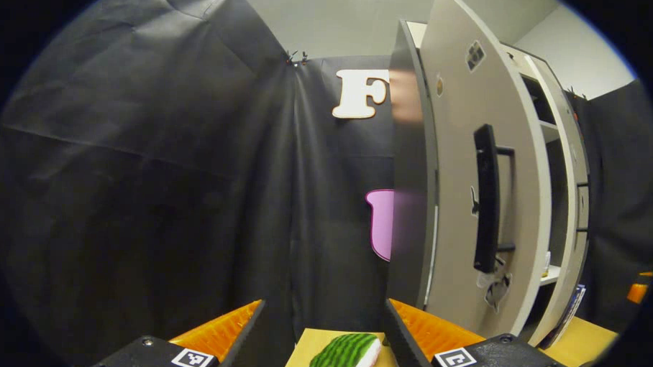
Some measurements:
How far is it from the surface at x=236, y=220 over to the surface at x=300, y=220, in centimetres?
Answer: 33.4 centimeters
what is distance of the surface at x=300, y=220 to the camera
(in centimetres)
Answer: 87.7 centimeters
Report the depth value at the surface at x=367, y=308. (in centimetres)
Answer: 78.9 centimeters
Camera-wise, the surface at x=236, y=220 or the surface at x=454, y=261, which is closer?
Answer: The surface at x=454, y=261
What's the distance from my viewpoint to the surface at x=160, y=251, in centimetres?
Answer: 31.2 centimeters
